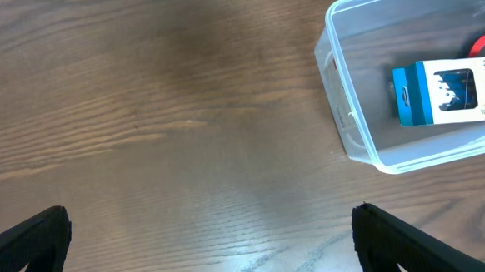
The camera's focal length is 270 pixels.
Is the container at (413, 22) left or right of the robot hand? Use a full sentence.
Relative to the end effector, the container at (413, 22) falls on the right.
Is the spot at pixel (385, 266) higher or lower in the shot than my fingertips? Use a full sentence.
The spot at pixel (385, 266) is lower in the shot.
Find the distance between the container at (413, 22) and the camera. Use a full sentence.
The container at (413, 22) appears at a camera distance of 0.37 m.
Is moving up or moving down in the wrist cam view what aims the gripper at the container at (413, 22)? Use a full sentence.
To point right at the container at (413, 22), the image-frame shift for the gripper is up.
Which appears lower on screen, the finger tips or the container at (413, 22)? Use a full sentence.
The finger tips are lower in the image.
